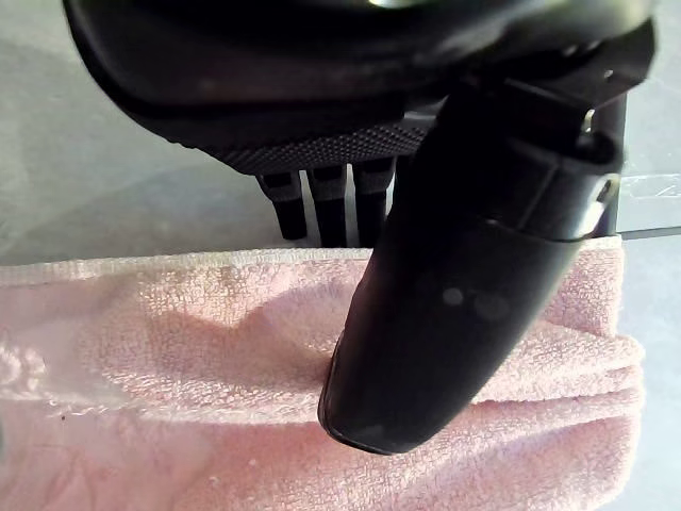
Give the depth of the point at [385, 400] relative to the camera. (in inches)
2.7 inches
How much distance lies between the point at [385, 400] and the point at [553, 84], point to point? (in inches)
2.5 inches
What distance separates the point at [595, 492] from the point at [122, 458]? (in inches)
8.1 inches
